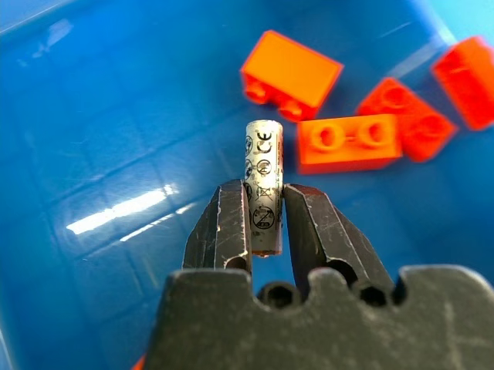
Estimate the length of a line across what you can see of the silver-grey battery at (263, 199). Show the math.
Real size ≈ 5.1 cm
Opposite edges: (263, 120), (263, 256)
Size in pixels = 256 − 120 = 136 px
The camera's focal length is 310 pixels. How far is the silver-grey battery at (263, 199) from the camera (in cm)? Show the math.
Distance from the camera = focal length × real size ÷ size in pixels = 310 × 5.1 ÷ 136 = 11.6 cm
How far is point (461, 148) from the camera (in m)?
0.123
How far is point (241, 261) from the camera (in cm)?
6.6
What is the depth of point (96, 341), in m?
0.119
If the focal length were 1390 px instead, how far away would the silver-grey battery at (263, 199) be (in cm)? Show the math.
Distance from the camera = focal length × real size ÷ size in pixels = 1390 × 5.1 ÷ 136 = 52.1 cm
